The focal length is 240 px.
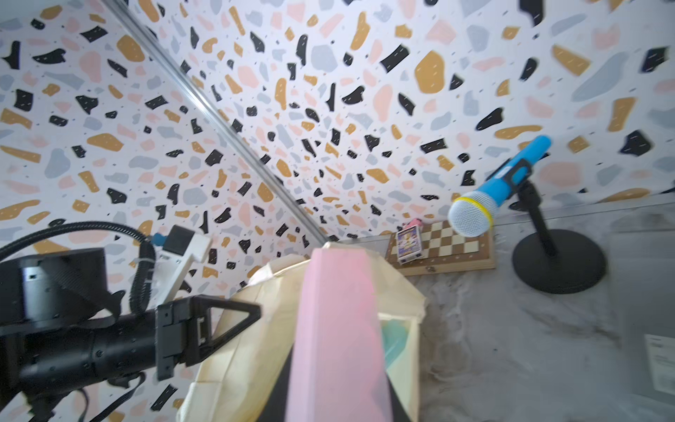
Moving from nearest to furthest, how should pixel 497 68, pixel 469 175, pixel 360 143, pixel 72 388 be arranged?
pixel 72 388 → pixel 497 68 → pixel 469 175 → pixel 360 143

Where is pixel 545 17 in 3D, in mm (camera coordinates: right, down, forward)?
(296, -249, 327)

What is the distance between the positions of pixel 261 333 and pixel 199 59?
68.8 centimetres

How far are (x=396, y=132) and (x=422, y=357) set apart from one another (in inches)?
16.56

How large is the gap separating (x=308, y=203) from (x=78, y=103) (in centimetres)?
62.4

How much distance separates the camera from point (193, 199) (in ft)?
2.222

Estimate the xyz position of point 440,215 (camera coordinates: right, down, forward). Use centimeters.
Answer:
(28.3, 1.3, 62.0)

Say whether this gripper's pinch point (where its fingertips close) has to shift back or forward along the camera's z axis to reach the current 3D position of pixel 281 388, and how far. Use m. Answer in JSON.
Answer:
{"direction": "back", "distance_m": 0.029}

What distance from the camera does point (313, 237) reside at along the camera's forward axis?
0.913 meters

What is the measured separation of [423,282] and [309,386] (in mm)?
517

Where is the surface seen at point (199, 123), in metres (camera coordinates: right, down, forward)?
(-0.404, -0.244, 0.720)

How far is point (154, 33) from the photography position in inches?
25.71

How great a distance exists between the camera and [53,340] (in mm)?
219

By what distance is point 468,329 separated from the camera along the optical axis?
40.5cm

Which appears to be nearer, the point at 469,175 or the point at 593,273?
the point at 593,273

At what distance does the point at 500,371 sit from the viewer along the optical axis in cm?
34.1

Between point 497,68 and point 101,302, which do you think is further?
point 497,68

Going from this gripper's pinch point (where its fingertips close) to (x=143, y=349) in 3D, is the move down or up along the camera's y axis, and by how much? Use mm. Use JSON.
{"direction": "down", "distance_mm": 77}

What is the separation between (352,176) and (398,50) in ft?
1.015

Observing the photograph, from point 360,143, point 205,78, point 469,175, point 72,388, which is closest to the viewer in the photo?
point 72,388

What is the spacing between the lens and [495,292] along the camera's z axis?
0.418 meters

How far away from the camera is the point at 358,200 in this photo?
2.364 feet

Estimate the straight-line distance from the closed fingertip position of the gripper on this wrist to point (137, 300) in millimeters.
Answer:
262

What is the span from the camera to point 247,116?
700mm

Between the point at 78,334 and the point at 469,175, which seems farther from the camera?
the point at 469,175

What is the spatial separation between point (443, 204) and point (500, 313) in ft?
0.871

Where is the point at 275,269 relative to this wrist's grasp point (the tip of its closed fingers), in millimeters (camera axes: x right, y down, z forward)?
(-80, 27, 233)
